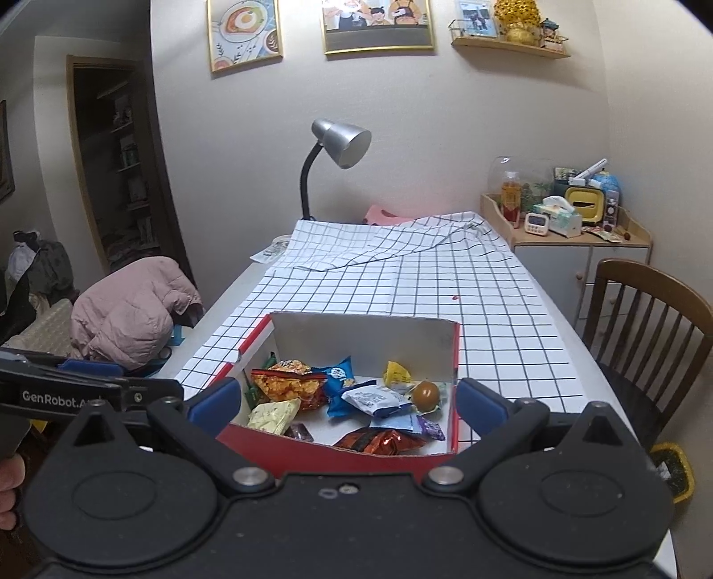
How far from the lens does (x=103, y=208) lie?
269.1 centimetres

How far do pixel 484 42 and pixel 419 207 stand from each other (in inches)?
27.27

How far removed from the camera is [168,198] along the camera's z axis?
2480 mm

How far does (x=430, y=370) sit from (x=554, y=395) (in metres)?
0.20

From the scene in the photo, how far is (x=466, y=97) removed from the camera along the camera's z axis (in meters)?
0.97

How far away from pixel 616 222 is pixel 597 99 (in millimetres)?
517

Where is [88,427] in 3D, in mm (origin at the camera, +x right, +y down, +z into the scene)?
(-70, 33, 63)

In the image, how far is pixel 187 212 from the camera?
128.7cm

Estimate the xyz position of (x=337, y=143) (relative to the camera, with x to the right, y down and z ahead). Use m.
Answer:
(-0.037, -0.450, 0.858)

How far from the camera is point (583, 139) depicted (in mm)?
950

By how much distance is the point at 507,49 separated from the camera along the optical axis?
83.7 cm

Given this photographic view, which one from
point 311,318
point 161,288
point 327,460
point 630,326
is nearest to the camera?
point 327,460

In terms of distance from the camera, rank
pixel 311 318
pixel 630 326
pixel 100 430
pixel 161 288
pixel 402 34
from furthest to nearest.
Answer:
pixel 161 288 > pixel 402 34 > pixel 630 326 > pixel 311 318 > pixel 100 430

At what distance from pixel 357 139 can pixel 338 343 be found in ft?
2.08

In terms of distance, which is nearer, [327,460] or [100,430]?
[100,430]

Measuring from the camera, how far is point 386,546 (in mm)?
41

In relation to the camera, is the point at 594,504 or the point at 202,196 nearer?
the point at 594,504

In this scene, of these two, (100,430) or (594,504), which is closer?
(594,504)

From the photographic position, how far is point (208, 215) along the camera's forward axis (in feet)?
4.22

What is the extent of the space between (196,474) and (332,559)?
32 mm

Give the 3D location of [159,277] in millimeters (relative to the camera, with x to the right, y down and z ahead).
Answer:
(-730, -100, 1118)

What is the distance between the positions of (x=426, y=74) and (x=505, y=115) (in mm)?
323

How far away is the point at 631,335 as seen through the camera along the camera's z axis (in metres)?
0.78
